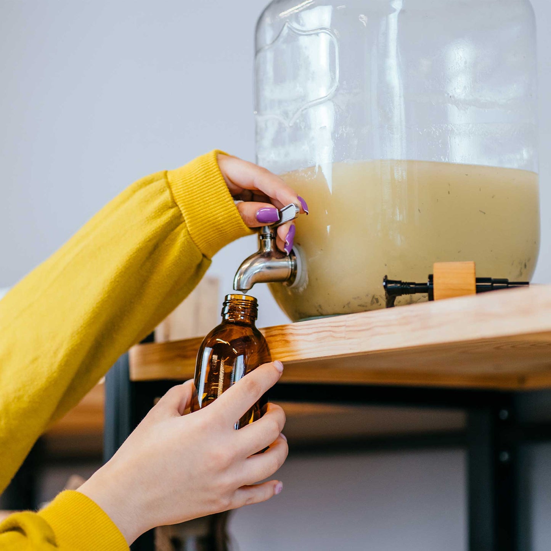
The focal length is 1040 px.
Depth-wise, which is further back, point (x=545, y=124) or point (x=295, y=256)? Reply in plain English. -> It's point (x=545, y=124).
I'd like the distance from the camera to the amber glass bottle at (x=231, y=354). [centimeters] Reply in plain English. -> 77.9 centimetres.
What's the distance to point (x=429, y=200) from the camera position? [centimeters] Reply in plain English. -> I'd estimate 79.7 centimetres.
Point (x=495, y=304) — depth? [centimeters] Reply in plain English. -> Somewhere near 66.2 centimetres.
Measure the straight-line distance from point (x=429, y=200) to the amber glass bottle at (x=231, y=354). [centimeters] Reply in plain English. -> Close to 19.2 centimetres.
